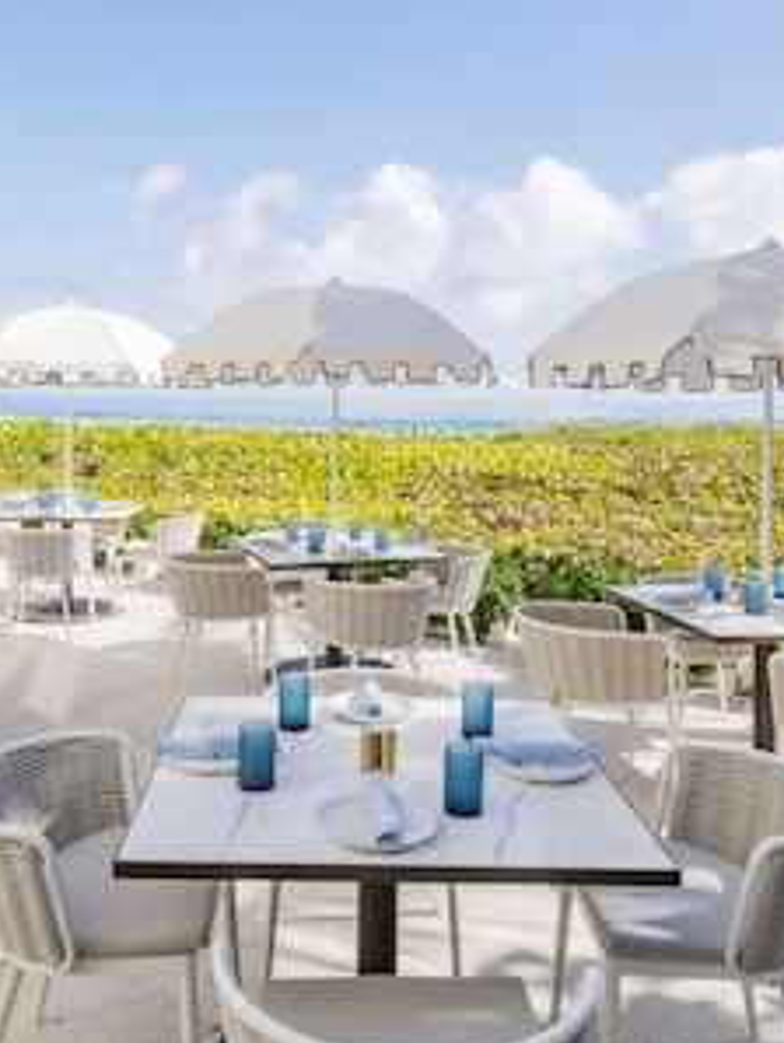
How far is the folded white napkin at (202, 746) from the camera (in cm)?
248.0
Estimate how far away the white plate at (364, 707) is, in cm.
284.9
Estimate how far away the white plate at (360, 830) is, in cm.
203.0
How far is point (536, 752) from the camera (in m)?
2.455
